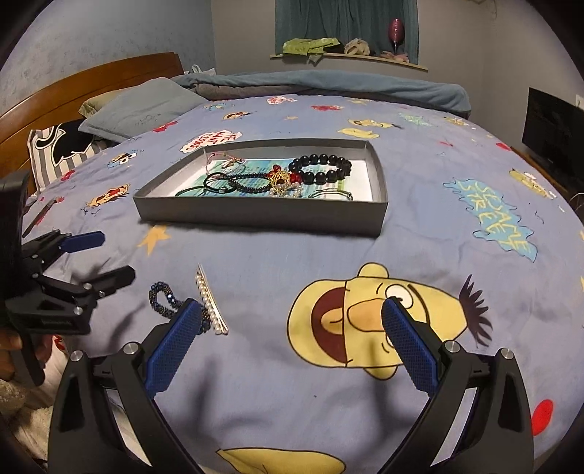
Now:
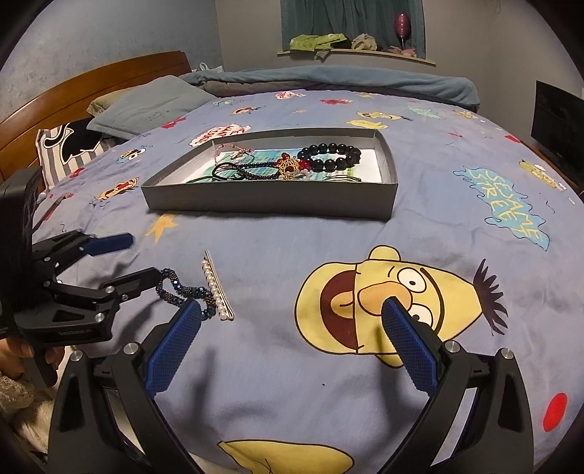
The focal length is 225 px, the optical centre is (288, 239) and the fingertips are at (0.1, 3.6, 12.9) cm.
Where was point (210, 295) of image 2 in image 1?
[205, 310]
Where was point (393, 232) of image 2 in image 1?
[382, 249]
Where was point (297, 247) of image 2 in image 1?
[289, 264]
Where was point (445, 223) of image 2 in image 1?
[433, 238]
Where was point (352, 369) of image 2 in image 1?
[342, 381]
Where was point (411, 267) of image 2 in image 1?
[399, 283]
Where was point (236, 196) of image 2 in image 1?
[229, 210]
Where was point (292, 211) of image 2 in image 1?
[285, 227]
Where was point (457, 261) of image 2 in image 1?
[444, 277]
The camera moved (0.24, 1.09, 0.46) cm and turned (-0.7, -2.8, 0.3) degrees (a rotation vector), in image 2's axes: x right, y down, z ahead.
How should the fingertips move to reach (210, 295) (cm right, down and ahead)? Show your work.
Match in image 1: (205, 310)
Lens distortion: too large to triangulate
Depth ≈ 16.4 cm
Right of the camera ≈ -6.1 cm
Down from the camera ≈ 4.4 cm
Offset = (right, down, depth) - fingertips = (-6.1, 4.4, 16.4) - (0.1, 3.6, 12.9) = (-6.2, 0.8, 3.5) cm
Would closing now pinch that exact spot? no
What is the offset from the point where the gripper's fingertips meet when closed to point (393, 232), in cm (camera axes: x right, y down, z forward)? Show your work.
Match in image 1: (382, 249)
Lens distortion: small
Corrected for the turn = (382, 249) rotated by (0.7, 2.8, -0.3) degrees = (395, 246)
Shift in y = 246 - 232 = 14 px
Pixels from centre = 246 - 239 = 7 px
Depth = (focal length · move down - pixels from centre · move ahead) / shift = (225 · 1.09 - 7 · 0.46) / 14 = (245.25 - 3.22) / 14 = 242.03 / 14 = 17.3 cm
Right of the camera ≈ 8.7 cm
Down from the camera ≈ -0.6 cm
Offset = (right, down, depth) - fingertips = (8.7, -0.6, 17.3) - (0.1, 3.6, 12.9) = (8.6, -4.2, 4.4) cm
Would closing now pinch that exact spot? no
